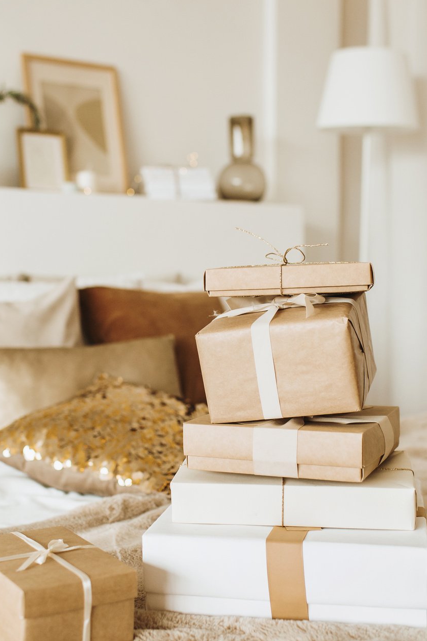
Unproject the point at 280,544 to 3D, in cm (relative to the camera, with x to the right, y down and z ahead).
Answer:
(8, 25, 87)

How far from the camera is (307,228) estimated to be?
345 cm

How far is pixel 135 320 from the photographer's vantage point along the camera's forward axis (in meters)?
2.03

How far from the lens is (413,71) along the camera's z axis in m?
3.27

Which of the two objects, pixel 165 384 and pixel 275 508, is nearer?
pixel 275 508

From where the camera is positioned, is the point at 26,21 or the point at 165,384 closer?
the point at 165,384

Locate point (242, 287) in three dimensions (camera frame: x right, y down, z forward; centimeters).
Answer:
(4, -4, 100)

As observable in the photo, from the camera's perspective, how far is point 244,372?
3.09 ft

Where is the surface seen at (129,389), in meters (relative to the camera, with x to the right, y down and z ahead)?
(-0.18, 0.15, 1.67)

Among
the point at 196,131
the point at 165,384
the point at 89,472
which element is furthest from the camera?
the point at 196,131

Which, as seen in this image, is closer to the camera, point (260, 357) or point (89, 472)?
point (260, 357)

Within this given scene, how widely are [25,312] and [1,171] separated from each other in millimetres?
944

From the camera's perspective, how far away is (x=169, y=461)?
1492 mm

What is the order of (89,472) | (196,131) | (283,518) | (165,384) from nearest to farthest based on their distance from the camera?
(283,518) < (89,472) < (165,384) < (196,131)

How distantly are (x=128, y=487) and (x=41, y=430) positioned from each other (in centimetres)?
23

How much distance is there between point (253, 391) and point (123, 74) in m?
2.32

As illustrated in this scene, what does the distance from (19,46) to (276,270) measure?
2091 mm

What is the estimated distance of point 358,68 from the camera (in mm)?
2971

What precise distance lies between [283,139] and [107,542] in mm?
2525

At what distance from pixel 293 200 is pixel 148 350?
175 centimetres

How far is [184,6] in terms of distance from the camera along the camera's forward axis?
3.12m

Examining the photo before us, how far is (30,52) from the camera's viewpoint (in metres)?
2.74

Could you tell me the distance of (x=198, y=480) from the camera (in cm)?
95
